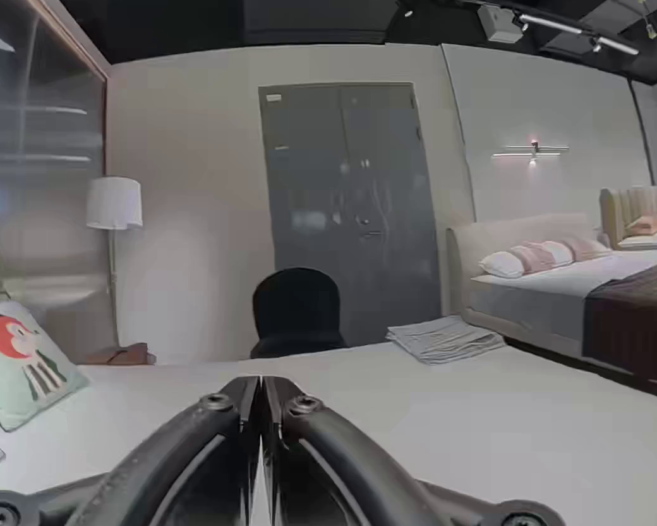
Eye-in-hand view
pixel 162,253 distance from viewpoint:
261 cm
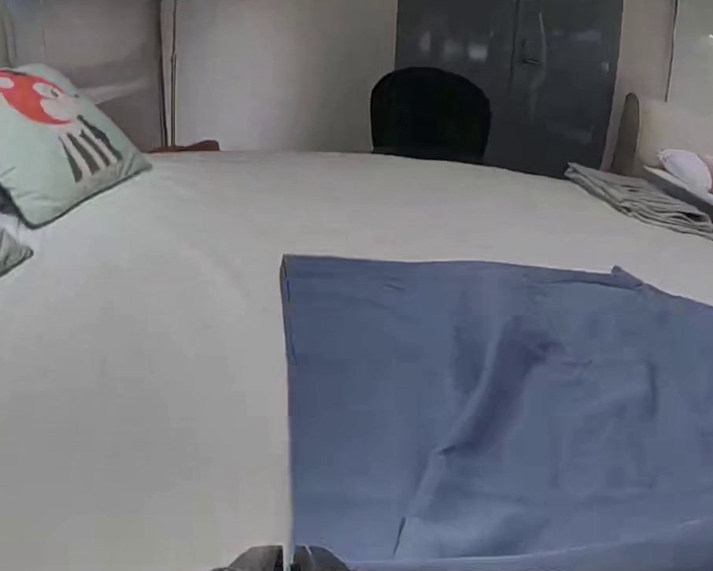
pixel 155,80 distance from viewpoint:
221 cm
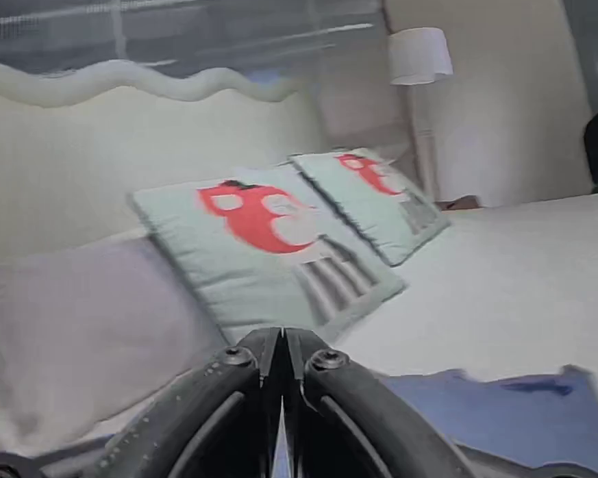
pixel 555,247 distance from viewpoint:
78 cm
